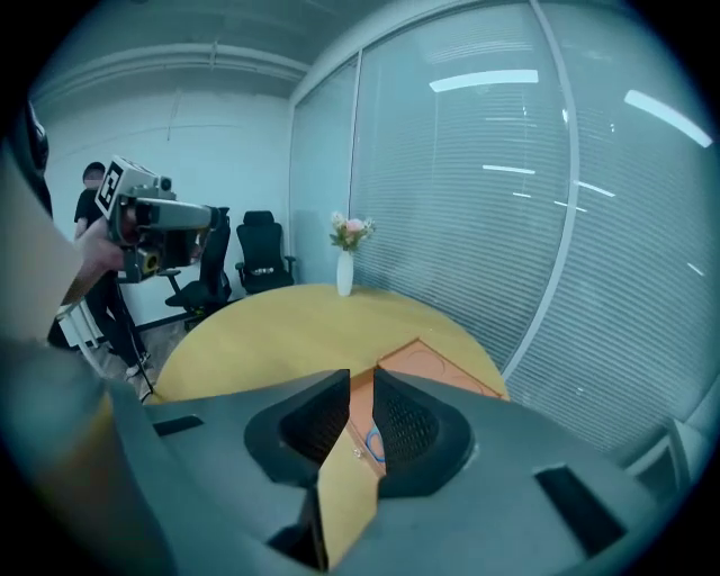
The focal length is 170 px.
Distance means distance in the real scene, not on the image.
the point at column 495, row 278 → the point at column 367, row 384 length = 59.4 centimetres
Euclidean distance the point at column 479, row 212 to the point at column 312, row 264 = 143.6 centimetres
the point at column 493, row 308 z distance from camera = 57.6 centimetres
